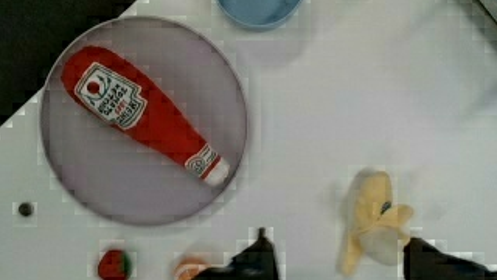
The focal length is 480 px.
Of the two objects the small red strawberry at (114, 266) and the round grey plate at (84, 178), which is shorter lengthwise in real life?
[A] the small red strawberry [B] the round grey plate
[A]
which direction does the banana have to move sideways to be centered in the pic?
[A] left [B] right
[A]
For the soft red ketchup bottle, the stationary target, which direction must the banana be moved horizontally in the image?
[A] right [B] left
[B]
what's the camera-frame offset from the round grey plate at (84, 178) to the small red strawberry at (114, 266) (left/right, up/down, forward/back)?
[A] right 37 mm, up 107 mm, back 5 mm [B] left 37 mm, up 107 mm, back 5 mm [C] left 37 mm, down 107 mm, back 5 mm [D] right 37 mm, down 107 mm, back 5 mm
[D]
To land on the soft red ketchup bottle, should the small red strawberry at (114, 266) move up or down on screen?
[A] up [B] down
[A]
